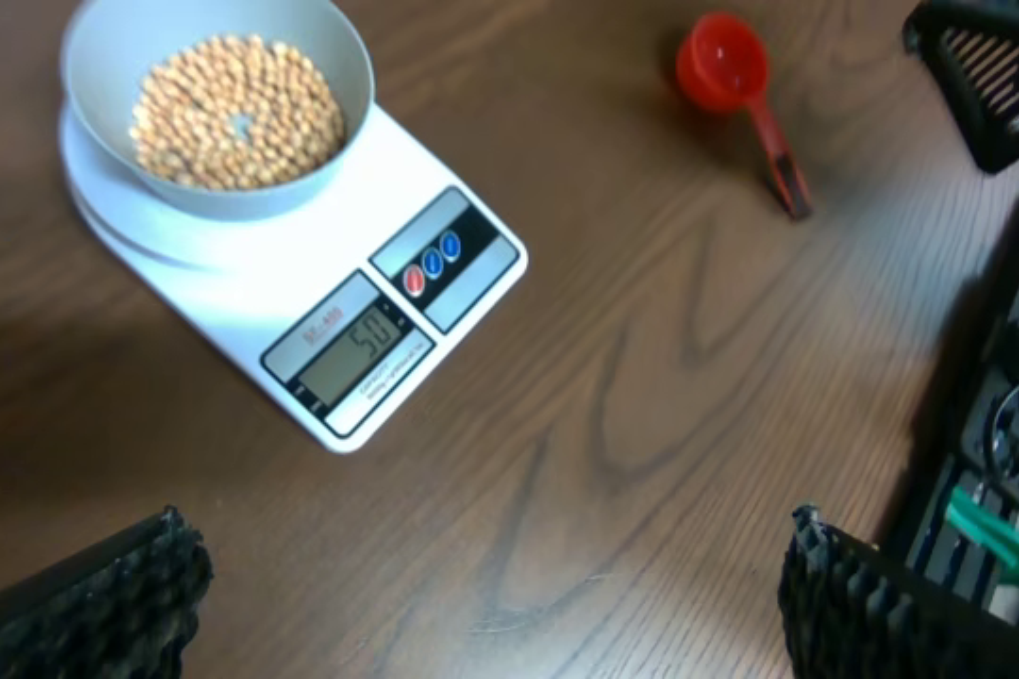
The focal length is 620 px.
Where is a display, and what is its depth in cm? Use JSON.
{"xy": [363, 346], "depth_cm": 29.9}
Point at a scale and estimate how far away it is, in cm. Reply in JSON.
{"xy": [336, 291], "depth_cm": 30.0}
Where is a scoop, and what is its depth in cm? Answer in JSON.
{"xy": [723, 55], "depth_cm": 43.1}
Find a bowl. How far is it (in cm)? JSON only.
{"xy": [127, 34], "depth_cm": 25.9}
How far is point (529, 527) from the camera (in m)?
0.312
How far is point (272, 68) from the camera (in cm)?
29.2
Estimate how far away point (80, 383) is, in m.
0.274
